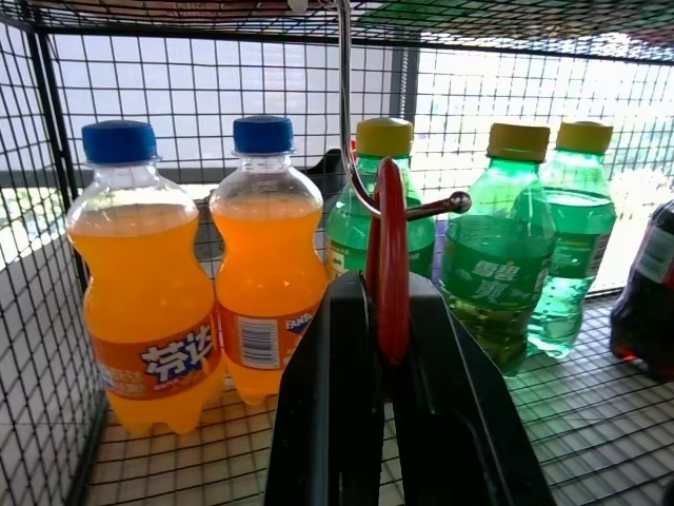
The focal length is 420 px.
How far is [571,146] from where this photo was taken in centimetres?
25.6

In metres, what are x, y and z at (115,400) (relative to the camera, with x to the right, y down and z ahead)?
(-0.110, 0.073, 0.206)

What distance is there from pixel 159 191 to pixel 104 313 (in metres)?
0.061

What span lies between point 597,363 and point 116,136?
32.8 centimetres

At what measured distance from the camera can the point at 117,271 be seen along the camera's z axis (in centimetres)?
18.6

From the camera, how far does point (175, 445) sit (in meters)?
0.220

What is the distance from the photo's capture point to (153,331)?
0.194 meters

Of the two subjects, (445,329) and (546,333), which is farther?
(546,333)

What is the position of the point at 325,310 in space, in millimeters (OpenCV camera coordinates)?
(-2, 10, 71)

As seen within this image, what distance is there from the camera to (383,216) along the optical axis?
6.7 cm

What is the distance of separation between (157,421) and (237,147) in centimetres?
14.5

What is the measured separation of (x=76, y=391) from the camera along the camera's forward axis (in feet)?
0.817

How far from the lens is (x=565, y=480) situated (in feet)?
0.673

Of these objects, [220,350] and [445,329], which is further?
[220,350]

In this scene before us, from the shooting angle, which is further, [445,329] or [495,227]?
[495,227]

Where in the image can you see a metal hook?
(345, 127)

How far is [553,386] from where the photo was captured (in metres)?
0.268

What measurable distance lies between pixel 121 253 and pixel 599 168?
28.1 centimetres
